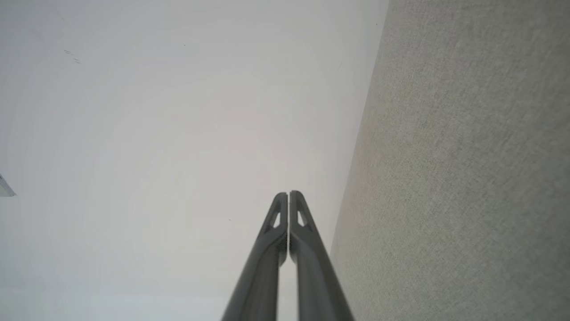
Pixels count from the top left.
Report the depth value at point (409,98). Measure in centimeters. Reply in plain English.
Roughly 23.2 centimetres.
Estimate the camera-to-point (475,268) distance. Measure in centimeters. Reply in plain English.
Roughly 14.8 centimetres.
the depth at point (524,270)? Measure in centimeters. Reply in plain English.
Around 11.6 centimetres.
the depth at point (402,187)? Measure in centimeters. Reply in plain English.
Estimated at 23.9 centimetres.
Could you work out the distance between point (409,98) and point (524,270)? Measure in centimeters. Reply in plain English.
Close to 17.3 centimetres.
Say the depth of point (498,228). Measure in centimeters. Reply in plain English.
Maybe 13.2 centimetres.
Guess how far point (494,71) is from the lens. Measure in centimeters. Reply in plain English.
Depth: 13.5 centimetres.
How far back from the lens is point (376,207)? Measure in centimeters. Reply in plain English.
Point (376,207) sits about 30.7 centimetres away.
